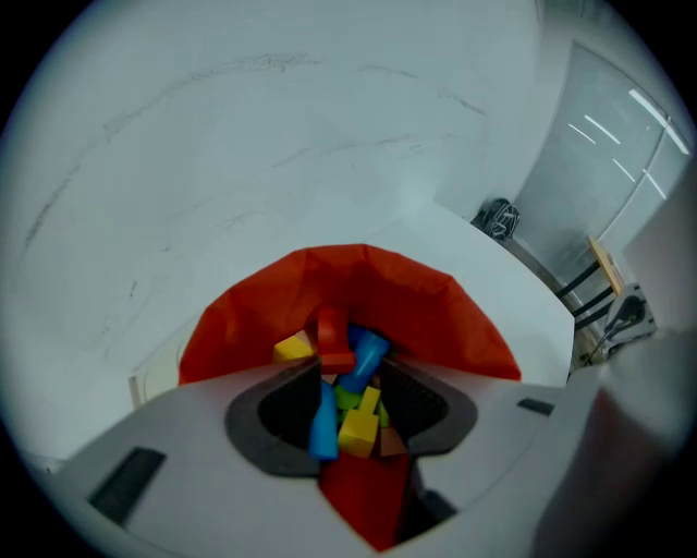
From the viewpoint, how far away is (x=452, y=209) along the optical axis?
2.348 feet

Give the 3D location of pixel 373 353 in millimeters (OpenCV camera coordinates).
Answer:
(21, 69, 143)

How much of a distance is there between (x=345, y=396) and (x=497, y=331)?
0.145 m

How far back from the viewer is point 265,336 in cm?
11.1

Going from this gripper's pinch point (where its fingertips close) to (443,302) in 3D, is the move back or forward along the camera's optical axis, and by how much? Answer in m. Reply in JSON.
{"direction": "back", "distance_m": 0.020}

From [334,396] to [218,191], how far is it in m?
0.236

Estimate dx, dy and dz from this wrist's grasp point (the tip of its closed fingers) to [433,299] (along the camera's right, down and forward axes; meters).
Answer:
(0.043, -0.041, -0.016)

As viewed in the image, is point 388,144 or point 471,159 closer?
point 388,144

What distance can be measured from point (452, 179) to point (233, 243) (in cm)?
68.0

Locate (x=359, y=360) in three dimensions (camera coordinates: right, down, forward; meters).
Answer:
(0.009, 0.076, 0.144)

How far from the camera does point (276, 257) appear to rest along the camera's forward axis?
23.4 cm

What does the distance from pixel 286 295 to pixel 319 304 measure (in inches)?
1.46

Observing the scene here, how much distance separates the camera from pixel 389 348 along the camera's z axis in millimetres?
150

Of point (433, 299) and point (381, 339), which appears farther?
point (381, 339)

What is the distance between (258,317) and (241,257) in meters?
0.141

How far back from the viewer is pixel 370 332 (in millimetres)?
153

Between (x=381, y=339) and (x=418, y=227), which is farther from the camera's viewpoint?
(x=418, y=227)

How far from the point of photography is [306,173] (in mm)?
181

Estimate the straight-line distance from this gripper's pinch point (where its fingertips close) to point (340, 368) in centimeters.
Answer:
3.4

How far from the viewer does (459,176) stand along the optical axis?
508mm

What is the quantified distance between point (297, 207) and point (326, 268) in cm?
14.9

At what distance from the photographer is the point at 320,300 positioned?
0.419 ft

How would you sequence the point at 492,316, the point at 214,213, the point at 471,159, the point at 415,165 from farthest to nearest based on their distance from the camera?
the point at 471,159 → the point at 415,165 → the point at 492,316 → the point at 214,213

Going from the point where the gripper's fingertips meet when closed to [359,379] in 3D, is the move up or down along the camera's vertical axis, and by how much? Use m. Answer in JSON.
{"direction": "down", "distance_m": 0.042}

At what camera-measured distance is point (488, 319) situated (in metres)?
0.078

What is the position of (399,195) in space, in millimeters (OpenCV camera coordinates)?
(111, -191, 345)

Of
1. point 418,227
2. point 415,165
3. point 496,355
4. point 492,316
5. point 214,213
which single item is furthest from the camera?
point 418,227
